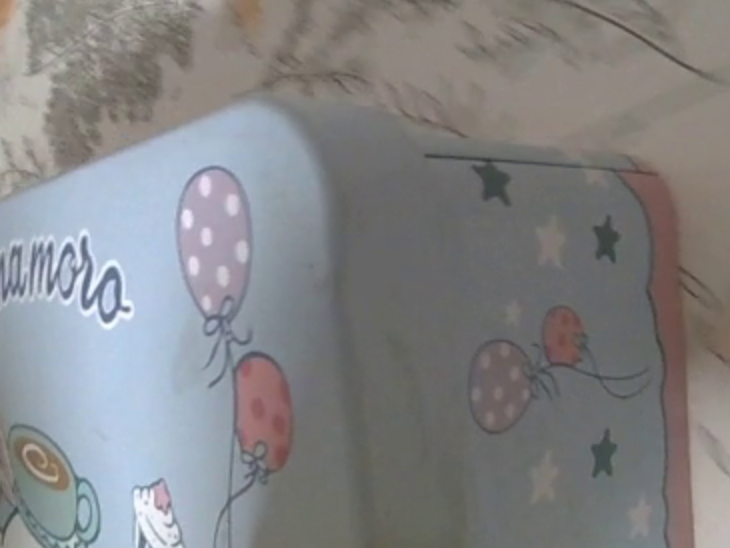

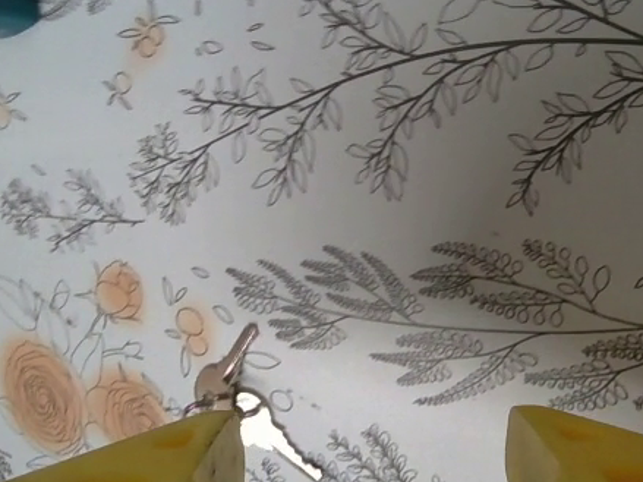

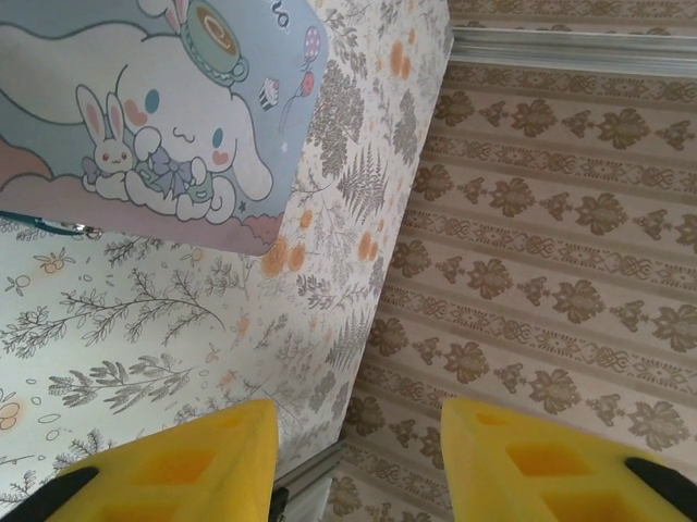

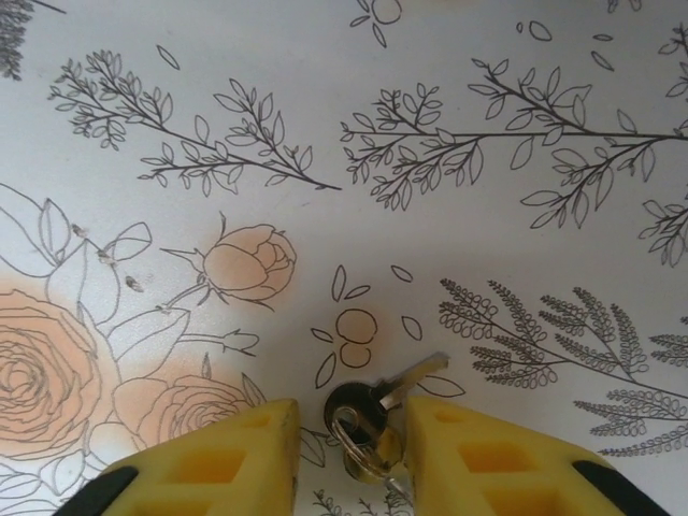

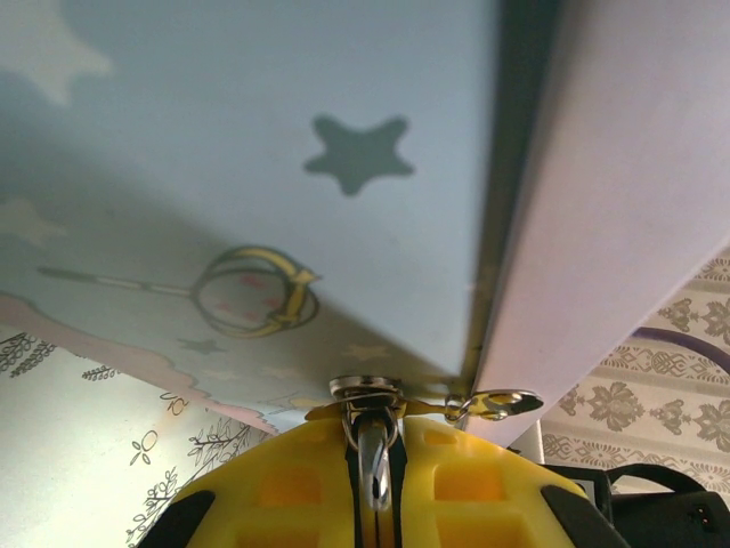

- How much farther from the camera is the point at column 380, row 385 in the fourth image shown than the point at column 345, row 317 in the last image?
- 3.1 cm
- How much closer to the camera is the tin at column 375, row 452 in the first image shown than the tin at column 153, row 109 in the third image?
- 7.0 cm
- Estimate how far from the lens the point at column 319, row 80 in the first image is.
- 18.8 cm
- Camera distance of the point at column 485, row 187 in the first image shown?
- 9.6 cm
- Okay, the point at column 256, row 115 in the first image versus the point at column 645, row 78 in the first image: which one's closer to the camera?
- The point at column 256, row 115 in the first image
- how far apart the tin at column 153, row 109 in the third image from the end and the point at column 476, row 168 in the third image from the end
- 65.9 cm
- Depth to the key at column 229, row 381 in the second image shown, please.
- 15.2 cm
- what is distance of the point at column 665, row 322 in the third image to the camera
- 60.2 cm
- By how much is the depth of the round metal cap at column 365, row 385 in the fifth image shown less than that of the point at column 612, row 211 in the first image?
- 3.7 cm
